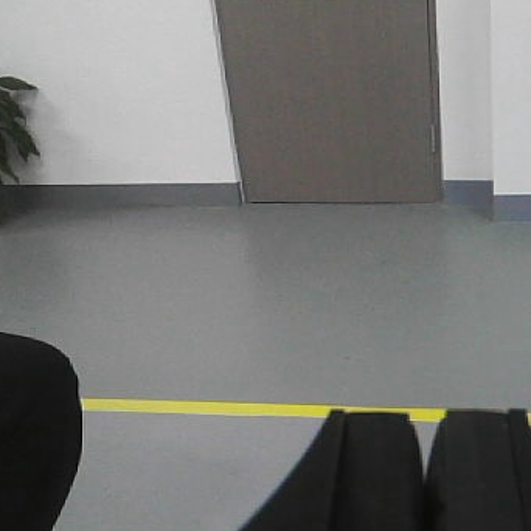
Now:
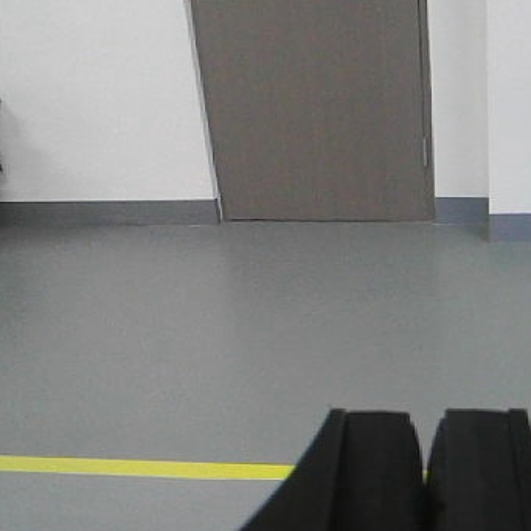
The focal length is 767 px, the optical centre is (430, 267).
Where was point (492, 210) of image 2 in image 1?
[497, 192]
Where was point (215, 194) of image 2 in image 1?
[237, 178]
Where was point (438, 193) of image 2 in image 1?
[446, 176]
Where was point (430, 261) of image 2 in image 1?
[439, 239]
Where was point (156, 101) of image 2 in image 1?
[182, 91]
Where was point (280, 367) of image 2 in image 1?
[302, 327]
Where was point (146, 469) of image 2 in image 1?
[187, 409]
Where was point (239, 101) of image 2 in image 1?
[261, 91]
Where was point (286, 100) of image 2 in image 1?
[304, 89]
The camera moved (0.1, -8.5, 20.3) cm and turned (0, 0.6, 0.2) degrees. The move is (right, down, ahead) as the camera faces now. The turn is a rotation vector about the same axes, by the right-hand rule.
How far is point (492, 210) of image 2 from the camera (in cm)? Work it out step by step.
Match in image 1: (497, 192)
Lens distortion: small
Without the rotation = (497, 192) rotated by (0, -0.6, -0.2) degrees = (489, 192)
Shift in y = 192 - 210 = -18 px
Pixels from centre = 192 - 267 = -75 px
Depth = (focal length * move down - pixels from centre * move ahead) / shift = (767 * (-8.5) - (-75) * 20.3) / (-18) = (-6519.5 - (-1522.5)) / (-18) = -4997 / (-18) = 277.6 cm
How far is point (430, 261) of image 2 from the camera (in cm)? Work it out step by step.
Match in image 1: (439, 239)
Lens distortion: small
Without the rotation = (439, 239) rotated by (0, -0.6, -0.2) degrees = (431, 239)
Shift in y = 239 - 261 = -22 px
Pixels from centre = 239 - 267 = -28 px
Depth = (focal length * move down - pixels from centre * move ahead) / shift = (767 * (-8.5) - (-28) * 20.3) / (-22) = (-6519.5 - (-568.4)) / (-22) = -5951.1 / (-22) = 270.5 cm
